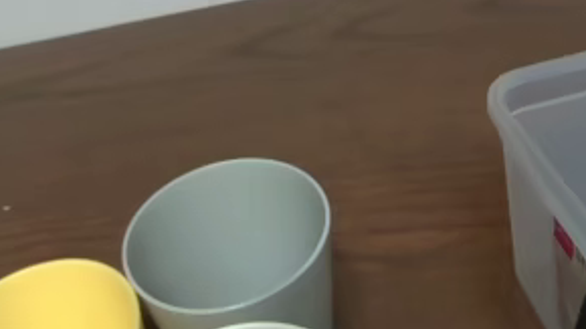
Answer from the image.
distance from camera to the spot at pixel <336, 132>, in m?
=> 0.420 m
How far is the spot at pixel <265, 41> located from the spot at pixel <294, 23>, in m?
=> 0.035 m
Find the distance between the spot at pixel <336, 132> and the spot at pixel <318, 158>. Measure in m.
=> 0.027 m
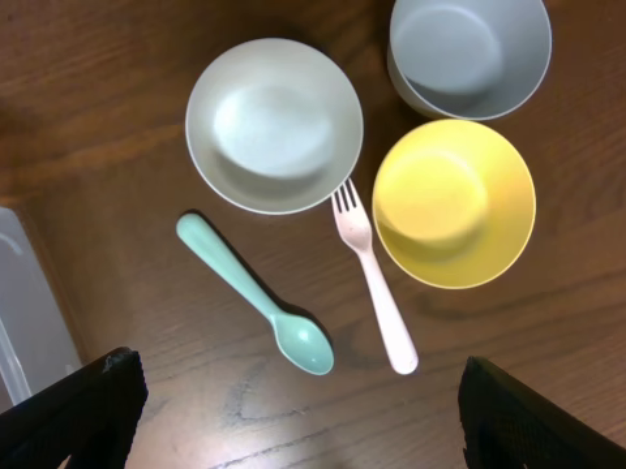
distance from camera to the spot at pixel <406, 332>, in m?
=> 0.335 m
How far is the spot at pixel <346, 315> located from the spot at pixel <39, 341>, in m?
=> 0.219 m
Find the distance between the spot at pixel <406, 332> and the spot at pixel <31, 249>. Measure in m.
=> 0.294 m
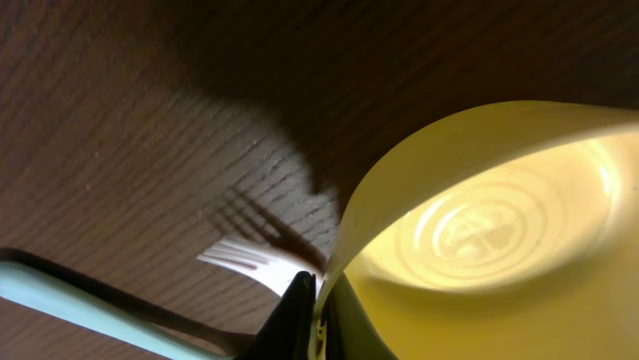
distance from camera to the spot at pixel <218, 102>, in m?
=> 0.097 m
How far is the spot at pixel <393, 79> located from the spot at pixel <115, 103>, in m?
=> 0.084 m
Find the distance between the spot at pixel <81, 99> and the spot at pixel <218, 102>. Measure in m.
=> 0.043 m
